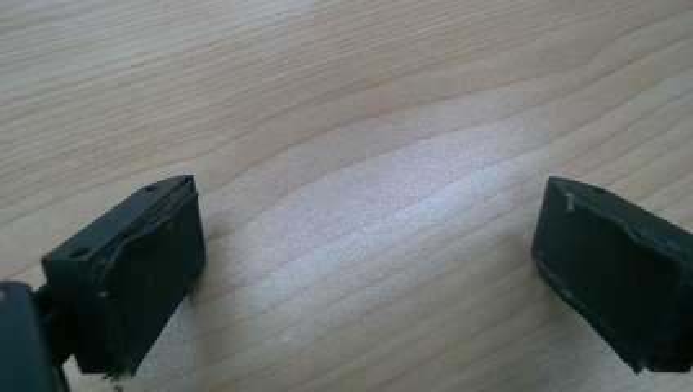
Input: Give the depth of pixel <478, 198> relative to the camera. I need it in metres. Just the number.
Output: 0.137
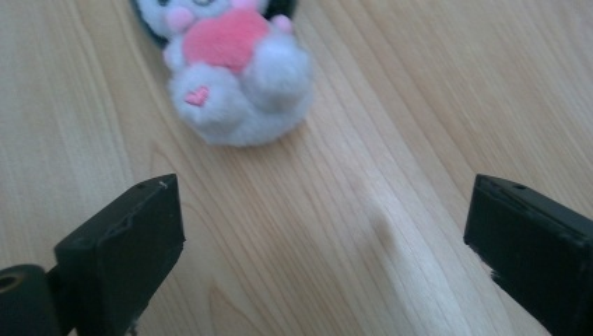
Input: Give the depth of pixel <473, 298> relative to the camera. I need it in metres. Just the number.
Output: 0.132
